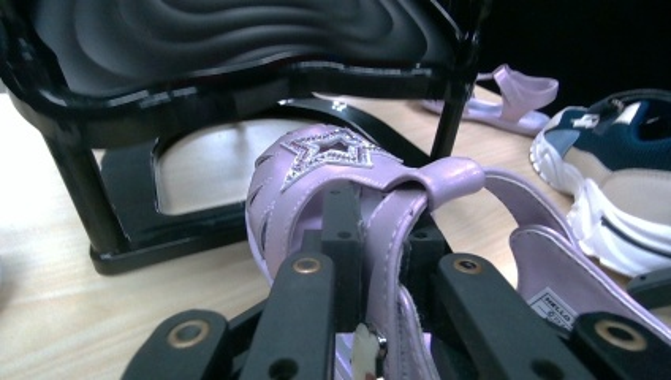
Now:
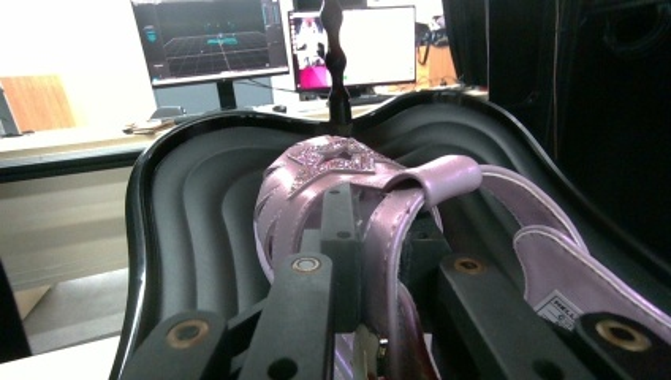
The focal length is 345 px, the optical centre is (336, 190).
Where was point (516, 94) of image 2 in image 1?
out of view
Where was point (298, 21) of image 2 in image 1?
out of view
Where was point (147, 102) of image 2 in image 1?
out of view
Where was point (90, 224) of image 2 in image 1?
out of view
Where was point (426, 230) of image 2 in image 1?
on the gripper
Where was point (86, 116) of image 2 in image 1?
out of view
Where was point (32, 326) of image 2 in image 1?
out of view
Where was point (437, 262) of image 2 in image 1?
on the gripper
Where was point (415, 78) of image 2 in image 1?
out of view
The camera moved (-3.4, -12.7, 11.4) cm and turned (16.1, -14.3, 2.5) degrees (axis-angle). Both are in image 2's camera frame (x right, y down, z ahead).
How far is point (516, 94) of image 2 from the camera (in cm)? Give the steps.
Same point in image 1: out of view, so can't triangulate
Depth by eye ≈ 124.4 cm
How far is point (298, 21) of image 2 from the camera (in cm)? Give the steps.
Same point in image 1: out of view, so can't triangulate
Depth by eye ≈ 152.1 cm
